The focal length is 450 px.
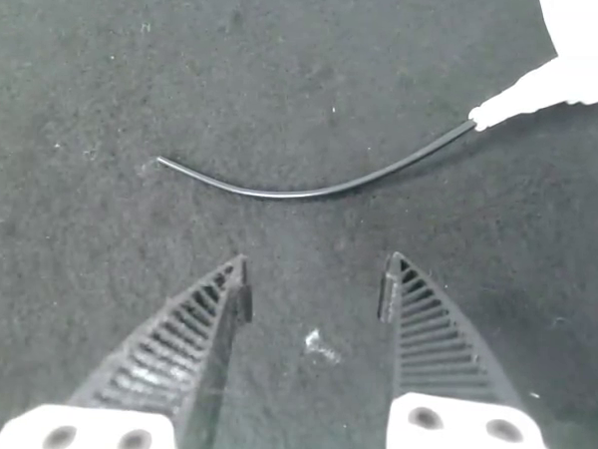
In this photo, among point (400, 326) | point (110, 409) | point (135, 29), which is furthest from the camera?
point (135, 29)

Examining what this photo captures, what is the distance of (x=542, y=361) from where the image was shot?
0.15 m

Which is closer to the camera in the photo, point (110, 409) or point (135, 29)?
point (110, 409)

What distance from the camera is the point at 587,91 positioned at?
0.15m

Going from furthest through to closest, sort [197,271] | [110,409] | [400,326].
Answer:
[197,271], [400,326], [110,409]

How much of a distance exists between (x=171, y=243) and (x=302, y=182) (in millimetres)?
59

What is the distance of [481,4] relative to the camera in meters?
0.17

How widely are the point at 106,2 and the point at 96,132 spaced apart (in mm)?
65

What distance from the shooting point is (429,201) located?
0.16 metres

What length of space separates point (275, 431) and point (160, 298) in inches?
2.59

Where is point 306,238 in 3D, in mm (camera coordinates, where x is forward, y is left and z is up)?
(171, -3, -5)

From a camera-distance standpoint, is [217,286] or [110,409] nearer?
[110,409]

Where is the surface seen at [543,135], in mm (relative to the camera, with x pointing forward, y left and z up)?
(159, -85, 31)

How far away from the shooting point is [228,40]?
193mm

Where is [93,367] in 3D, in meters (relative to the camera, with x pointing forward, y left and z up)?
(0.181, 0.082, -0.057)

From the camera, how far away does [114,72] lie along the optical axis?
20.3 centimetres

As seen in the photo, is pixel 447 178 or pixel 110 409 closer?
pixel 110 409

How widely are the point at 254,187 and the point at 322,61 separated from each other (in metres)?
0.06

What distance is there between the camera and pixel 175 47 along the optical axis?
0.20 m

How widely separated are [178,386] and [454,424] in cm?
4.9

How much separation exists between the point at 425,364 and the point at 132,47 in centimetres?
18.6

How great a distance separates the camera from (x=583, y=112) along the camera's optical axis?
158mm

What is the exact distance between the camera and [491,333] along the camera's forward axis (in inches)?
6.00
